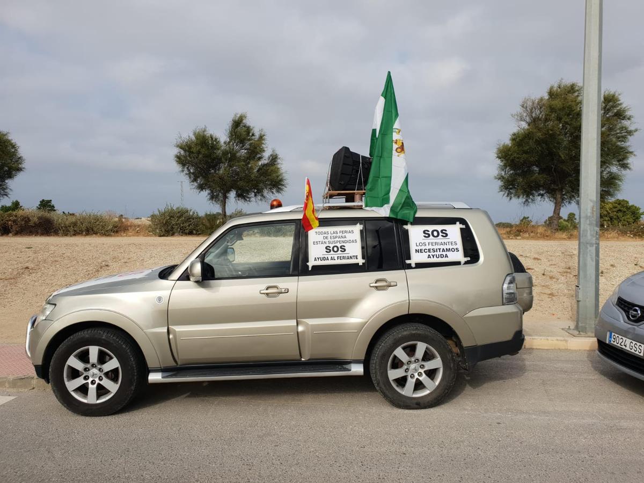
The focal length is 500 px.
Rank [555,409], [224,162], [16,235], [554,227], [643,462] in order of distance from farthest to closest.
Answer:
[224,162], [554,227], [16,235], [555,409], [643,462]

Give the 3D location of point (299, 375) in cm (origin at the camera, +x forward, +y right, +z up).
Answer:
(454, -20, -122)

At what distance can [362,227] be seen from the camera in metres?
4.86

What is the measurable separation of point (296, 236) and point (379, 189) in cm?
98

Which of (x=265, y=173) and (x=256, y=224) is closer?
(x=256, y=224)

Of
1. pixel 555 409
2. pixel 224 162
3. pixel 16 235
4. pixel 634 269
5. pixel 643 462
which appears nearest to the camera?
pixel 643 462

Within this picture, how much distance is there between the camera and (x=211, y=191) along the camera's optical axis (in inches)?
1073

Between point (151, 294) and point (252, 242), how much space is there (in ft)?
3.55

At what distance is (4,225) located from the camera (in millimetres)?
17844

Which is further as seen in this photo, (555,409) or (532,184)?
(532,184)

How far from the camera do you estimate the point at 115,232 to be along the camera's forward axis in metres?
19.3

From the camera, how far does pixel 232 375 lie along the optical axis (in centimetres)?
457

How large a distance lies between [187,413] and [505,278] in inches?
130

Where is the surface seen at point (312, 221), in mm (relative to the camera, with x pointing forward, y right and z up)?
(4781, -90, 189)

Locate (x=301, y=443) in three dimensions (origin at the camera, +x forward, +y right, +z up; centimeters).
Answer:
(398, -17, -162)

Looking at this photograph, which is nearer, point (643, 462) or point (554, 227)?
point (643, 462)

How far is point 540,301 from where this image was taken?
32.0 feet

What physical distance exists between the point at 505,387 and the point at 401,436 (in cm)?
182

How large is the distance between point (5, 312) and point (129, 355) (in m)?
6.29

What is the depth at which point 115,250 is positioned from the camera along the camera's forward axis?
1341cm

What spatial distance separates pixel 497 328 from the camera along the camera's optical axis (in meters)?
4.73

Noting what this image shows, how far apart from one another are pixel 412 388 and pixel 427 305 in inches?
30.8

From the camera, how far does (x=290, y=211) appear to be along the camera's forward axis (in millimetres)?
4996
